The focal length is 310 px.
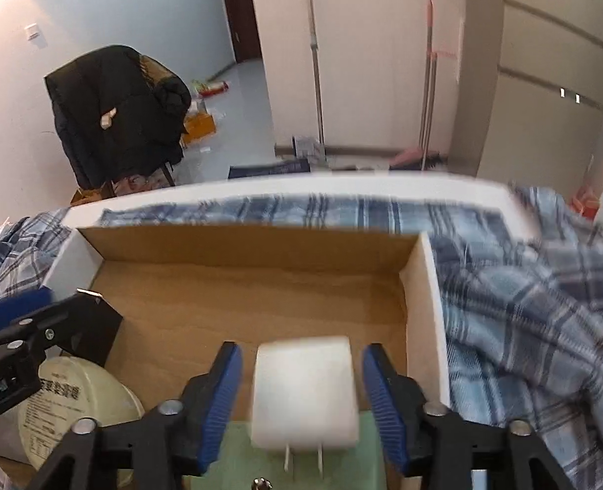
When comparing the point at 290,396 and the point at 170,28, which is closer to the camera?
the point at 290,396

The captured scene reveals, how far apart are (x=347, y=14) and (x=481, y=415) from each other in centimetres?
144.1

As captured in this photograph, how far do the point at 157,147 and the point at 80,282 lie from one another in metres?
1.232

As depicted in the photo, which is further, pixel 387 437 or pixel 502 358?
pixel 502 358

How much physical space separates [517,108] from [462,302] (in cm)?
103.2

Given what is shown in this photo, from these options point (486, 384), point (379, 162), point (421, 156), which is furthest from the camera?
point (379, 162)

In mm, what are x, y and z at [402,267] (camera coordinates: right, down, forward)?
(57, 12, 167)

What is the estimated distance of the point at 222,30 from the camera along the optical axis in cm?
314.0

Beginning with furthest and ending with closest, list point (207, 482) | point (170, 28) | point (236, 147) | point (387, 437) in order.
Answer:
point (170, 28) → point (236, 147) → point (207, 482) → point (387, 437)

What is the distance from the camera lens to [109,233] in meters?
0.185

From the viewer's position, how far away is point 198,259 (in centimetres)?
19.2

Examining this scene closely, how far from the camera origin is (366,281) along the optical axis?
6.98 inches

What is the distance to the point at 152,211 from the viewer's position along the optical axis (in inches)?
10.24

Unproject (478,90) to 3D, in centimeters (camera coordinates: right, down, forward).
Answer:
(68.1, -61.5, 93.0)

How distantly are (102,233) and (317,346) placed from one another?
0.168m

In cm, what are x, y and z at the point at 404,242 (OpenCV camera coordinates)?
(5.4, -0.2, 15.4)

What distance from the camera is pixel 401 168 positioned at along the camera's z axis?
1356mm

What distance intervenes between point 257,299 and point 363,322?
6.3 cm

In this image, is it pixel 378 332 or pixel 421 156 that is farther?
pixel 421 156

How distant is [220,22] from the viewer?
302.6cm

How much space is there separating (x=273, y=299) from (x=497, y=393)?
145mm

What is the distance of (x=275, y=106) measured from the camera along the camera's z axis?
146.7 centimetres

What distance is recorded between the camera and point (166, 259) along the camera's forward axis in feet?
0.642
